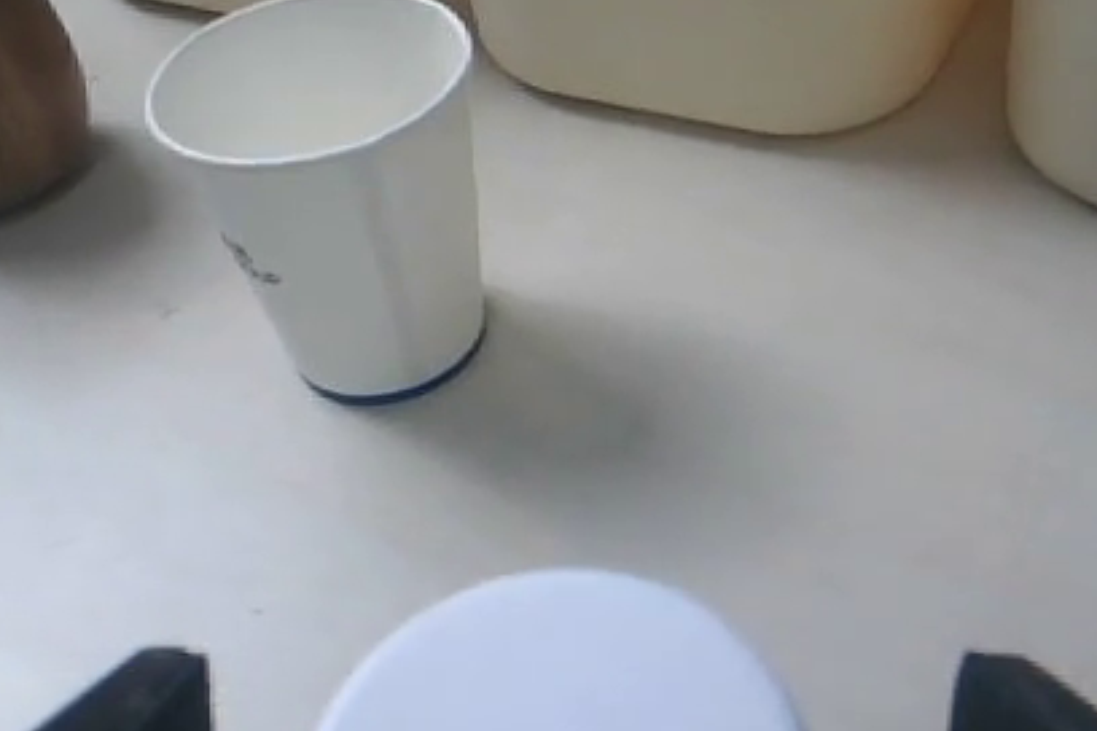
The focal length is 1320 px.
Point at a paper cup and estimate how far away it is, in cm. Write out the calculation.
Pixel: (313, 108)
Endpoints: (209, 201), (475, 190)
Size in pixels = sqrt((475 - 209)**2 + (201 - 190)**2) = 266 px
Actual size ~ 6.2 cm
Depth = focal length * actual size / size in pixels = 1320 * 6.2 / 266 = 30.8 cm
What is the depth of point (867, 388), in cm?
32.6
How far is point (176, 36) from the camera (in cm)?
48.8
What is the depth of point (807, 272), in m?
0.358
